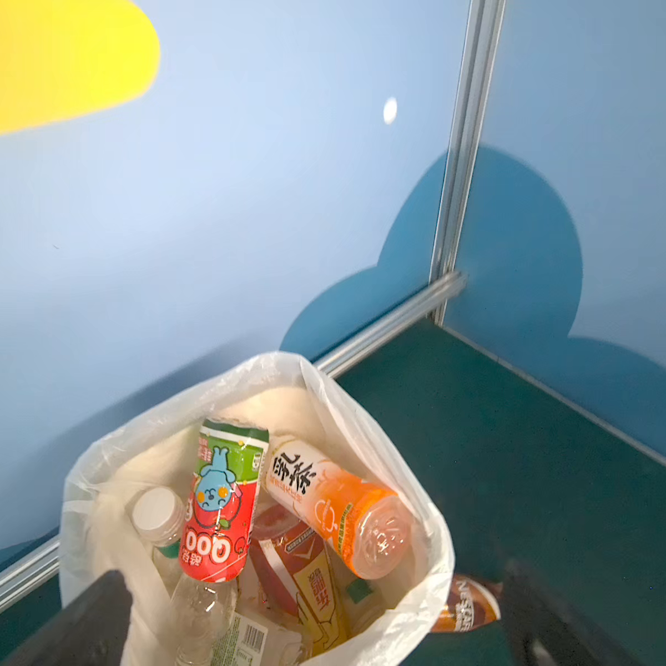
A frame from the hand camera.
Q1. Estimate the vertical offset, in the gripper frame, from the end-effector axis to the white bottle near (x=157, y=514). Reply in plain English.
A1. The gripper's vertical error to the white bottle near (x=157, y=514), expressed in its own frame, is 159 millimetres down.

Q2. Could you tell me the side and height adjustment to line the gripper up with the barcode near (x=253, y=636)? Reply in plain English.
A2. About 45 millimetres to the left and 239 millimetres down.

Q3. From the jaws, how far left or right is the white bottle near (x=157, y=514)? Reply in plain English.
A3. I'd say 127 millimetres to the left.

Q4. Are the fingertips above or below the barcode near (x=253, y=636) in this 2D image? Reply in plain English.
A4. In the 2D image, the fingertips are above the barcode near (x=253, y=636).

